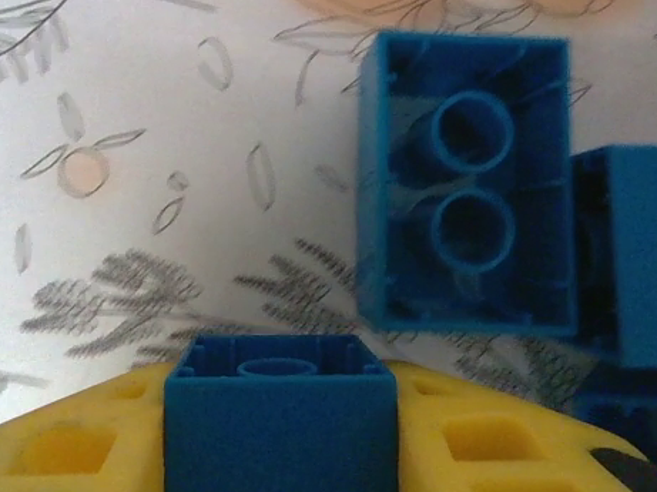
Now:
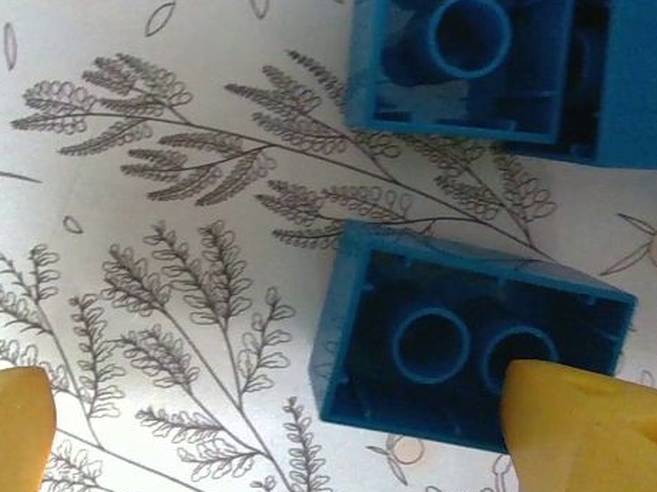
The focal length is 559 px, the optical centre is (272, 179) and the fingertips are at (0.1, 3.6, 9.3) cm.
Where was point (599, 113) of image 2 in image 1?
[616, 309]
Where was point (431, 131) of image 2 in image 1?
[445, 328]
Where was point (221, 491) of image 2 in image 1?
out of view
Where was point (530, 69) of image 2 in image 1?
[539, 255]
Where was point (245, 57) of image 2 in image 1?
[253, 249]
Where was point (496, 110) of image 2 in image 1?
[510, 291]
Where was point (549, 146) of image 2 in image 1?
[570, 337]
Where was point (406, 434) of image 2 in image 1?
out of view
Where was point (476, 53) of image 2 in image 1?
[482, 247]
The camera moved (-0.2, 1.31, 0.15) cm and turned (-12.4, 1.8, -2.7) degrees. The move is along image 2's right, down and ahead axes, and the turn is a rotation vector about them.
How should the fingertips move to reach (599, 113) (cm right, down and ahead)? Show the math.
In image 1: (616, 309)
Lens distortion: small
Without the rotation = (616, 309) rotated by (12.4, -1.8, 2.7) degrees = (580, 199)
Disparity in y = 199 − 113 = 86 px
Pixels from centre = 199 − 179 = 20 px
Depth = (focal length × move down − pixels from centre × move ahead) / disparity = (559 × 1.31 − 20 × 0.15) / 86 = (732.29 − 3) / 86 = 729.29 / 86 = 8.5 cm
Right of the camera = (x − centre x) × depth / focal length = (599 − 272) × 8.5 / 559 = 5.0 cm
Down from the camera = (y − centre y) × depth / focal length = (113 − 179) × 8.5 / 559 = -1.0 cm
From the fingertips = (right, down, depth) − fingertips = (5.0, -1.0, 8.5) − (0.1, 3.6, 9.3) = (4.9, -4.6, -0.8) cm
Would the fingertips close on that exact spot? no
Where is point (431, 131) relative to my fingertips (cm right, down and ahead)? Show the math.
In image 1: (445, 328)
Lens distortion: small
Without the rotation = (445, 328) rotated by (12.4, -1.8, 2.7) degrees = (416, 210)
Disparity in y = 210 − 131 = 79 px
Pixels from centre = 210 − 179 = 31 px
Depth = (focal length × move down − pixels from centre × move ahead) / disparity = (559 × 1.31 − 31 × 0.15) / 79 = (732.29 − 4.65) / 79 = 727.64 / 79 = 9.2 cm
Right of the camera = (x − centre x) × depth / focal length = (431 − 272) × 9.2 / 559 = 2.6 cm
Down from the camera = (y − centre y) × depth / focal length = (131 − 179) × 9.2 / 559 = -0.8 cm
From the fingertips = (right, down, depth) − fingertips = (2.6, -0.8, 9.2) − (0.1, 3.6, 9.3) = (2.5, -4.4, -0.1) cm
Would the fingertips close on that exact spot? no
